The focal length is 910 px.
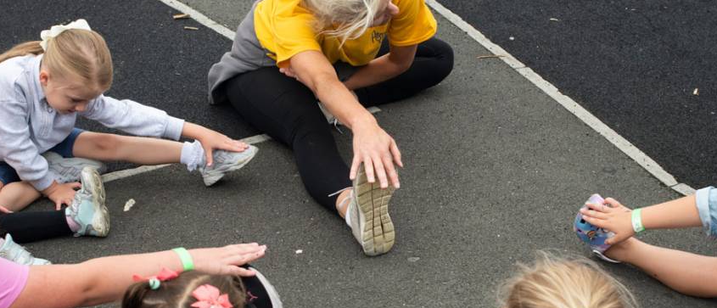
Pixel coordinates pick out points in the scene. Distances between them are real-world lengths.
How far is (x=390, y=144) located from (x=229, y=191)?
0.78 meters

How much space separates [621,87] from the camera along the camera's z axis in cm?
425

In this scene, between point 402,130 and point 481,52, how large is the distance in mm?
849

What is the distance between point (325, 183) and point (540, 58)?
5.37 feet

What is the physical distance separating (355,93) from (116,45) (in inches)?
47.5

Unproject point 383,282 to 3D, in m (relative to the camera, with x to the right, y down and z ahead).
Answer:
(0.08, 0.42, 3.01)

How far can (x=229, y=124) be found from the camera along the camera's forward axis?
3.80 meters

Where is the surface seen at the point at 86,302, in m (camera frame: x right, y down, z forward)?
(-0.66, 0.36, 2.18)

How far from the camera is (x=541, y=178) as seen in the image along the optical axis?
3596 mm

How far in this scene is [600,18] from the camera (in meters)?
4.84

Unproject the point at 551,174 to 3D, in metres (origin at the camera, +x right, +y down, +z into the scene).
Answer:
(0.76, 0.08, 3.62)

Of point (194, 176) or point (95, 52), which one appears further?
point (194, 176)

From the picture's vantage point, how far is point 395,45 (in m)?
3.64

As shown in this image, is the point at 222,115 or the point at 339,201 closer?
the point at 339,201

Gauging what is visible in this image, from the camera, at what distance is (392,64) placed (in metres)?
3.78

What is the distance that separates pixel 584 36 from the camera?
183 inches

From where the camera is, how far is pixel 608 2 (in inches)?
197

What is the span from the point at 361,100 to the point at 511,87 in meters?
0.75

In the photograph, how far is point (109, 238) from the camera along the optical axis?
3.10 m

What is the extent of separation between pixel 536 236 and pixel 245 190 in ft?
3.55
